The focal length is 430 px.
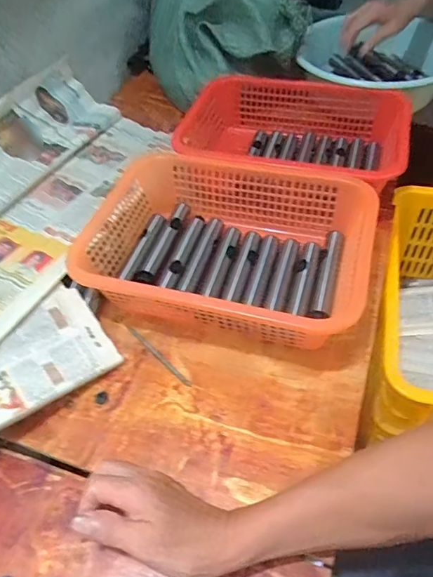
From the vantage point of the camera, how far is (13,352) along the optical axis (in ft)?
1.596

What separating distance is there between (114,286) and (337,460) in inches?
11.56

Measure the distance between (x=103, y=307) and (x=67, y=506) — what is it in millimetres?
232

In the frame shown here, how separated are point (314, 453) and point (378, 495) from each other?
0.107 metres

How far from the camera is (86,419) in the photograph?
0.475m

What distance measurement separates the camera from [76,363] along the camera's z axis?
498 millimetres

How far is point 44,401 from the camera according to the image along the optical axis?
1.519 ft

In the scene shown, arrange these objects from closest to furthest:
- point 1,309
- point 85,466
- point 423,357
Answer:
point 85,466 < point 1,309 < point 423,357

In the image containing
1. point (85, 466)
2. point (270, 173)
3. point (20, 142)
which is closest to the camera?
point (85, 466)

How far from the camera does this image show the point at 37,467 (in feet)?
1.463

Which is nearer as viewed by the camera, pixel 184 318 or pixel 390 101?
pixel 184 318

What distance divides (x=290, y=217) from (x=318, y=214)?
0.132 feet

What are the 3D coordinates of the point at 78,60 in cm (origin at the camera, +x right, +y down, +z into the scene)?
(-25.2, -41.9, 81.2)

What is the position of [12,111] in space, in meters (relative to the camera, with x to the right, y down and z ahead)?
(-0.320, -0.278, 0.694)

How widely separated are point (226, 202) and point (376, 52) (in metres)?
0.496

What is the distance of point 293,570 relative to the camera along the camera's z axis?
1.220 ft

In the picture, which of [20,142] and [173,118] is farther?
[173,118]

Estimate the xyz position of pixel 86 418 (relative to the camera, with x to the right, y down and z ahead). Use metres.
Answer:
(-0.142, 0.142, 0.476)

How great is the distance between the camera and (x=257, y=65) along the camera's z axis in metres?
0.750

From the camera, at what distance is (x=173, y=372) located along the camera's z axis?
501 millimetres

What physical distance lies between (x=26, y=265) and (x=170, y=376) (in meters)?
0.232

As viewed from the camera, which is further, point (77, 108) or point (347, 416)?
point (77, 108)

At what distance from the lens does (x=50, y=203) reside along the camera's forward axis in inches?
25.60
